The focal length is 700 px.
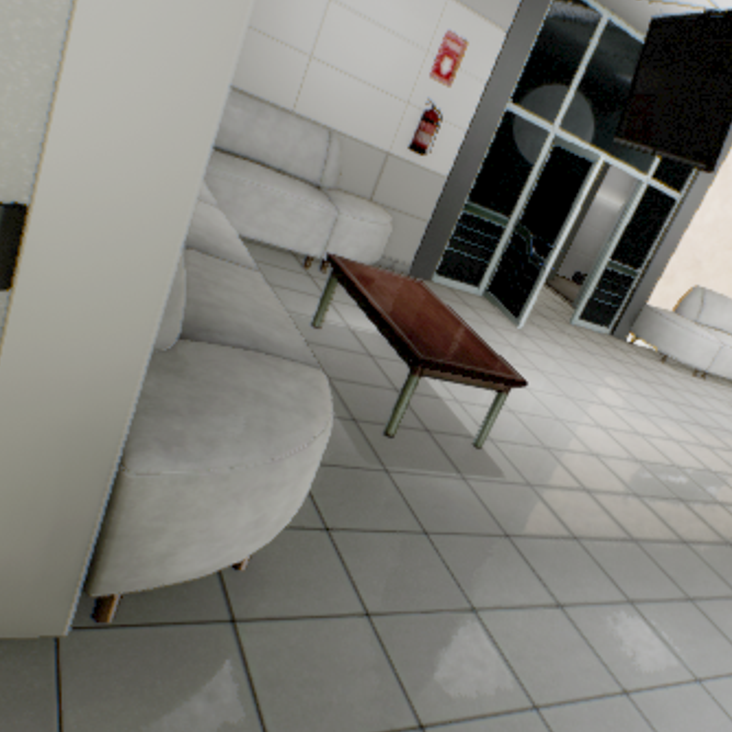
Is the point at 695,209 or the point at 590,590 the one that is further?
the point at 695,209

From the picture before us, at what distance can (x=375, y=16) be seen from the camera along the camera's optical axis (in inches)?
257

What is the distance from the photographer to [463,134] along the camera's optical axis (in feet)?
24.0

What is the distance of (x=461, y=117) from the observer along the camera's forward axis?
23.6 feet

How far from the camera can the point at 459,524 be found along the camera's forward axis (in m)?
3.42

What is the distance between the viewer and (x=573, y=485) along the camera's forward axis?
4.34 m

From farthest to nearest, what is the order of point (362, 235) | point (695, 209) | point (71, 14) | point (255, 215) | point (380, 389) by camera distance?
1. point (695, 209)
2. point (362, 235)
3. point (255, 215)
4. point (380, 389)
5. point (71, 14)

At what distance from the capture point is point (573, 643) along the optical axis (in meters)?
2.85

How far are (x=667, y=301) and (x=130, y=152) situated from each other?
912cm

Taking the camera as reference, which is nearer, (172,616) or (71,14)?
(71,14)

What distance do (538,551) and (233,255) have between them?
2.21 metres

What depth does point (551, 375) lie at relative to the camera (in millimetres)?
6426

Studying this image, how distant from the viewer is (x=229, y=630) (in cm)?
235

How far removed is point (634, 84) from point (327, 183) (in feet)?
9.65

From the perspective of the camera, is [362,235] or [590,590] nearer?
[590,590]

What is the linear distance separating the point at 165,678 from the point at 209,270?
189 cm

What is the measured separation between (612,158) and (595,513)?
213 inches

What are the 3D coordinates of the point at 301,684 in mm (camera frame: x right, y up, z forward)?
(-188, -1006, 2229)

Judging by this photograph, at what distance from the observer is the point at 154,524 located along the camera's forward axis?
2.07m

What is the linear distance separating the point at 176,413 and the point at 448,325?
8.69 feet

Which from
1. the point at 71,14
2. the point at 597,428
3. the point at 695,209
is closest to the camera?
the point at 71,14

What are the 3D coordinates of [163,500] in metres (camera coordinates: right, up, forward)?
(-0.53, -0.38, 2.05)

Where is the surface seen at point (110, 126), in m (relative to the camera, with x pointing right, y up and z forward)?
(-0.49, 0.48, 1.57)
